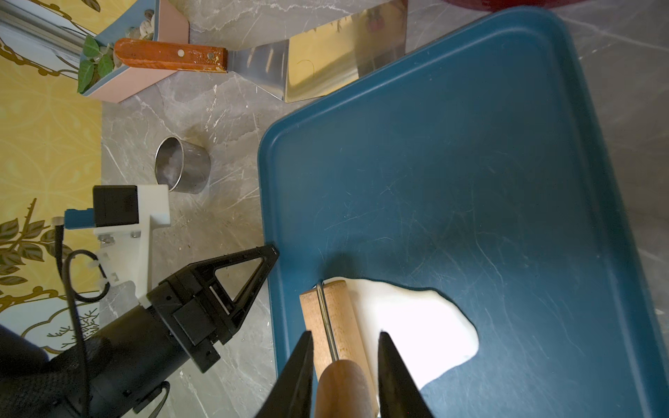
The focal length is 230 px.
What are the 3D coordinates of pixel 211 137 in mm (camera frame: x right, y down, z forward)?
(-176, -91, 317)

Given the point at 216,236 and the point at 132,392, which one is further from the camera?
the point at 216,236

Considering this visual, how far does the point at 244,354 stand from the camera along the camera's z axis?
269mm

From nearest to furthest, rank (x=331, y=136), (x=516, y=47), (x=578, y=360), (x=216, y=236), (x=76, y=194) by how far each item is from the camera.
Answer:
(x=578, y=360) < (x=516, y=47) < (x=331, y=136) < (x=216, y=236) < (x=76, y=194)

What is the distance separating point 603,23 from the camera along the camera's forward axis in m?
0.148

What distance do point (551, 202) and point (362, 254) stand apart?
135mm

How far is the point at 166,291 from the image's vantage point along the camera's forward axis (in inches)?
6.46

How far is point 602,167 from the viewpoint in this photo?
0.463ft

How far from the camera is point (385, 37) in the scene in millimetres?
213

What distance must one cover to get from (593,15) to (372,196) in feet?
0.587

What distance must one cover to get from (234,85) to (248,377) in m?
0.329

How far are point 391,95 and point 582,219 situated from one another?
155 mm

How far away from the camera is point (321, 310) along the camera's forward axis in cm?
18.1

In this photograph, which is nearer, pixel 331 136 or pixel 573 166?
pixel 573 166

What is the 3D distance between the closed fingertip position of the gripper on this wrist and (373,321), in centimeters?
11.1

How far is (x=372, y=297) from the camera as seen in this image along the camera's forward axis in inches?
7.79

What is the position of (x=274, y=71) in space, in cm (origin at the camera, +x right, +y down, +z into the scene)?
(-7.8, -15.0, 27.2)

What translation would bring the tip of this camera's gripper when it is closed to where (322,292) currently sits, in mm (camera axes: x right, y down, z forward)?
(-15, 9, 89)

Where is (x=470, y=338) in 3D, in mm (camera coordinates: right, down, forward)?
(90, 84, 165)

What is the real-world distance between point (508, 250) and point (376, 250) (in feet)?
0.305

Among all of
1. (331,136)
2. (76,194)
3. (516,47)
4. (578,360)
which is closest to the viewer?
(578,360)

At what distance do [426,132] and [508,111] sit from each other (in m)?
0.055

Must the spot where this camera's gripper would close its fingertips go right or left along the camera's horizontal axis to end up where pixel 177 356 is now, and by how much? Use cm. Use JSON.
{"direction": "left", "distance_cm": 12.3}

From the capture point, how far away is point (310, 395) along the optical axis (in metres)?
0.068

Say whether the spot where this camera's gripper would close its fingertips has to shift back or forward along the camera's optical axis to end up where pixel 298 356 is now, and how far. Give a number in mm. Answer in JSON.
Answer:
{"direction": "back", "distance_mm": 21}

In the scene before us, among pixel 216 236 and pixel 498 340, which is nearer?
pixel 498 340

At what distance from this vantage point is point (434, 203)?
182mm
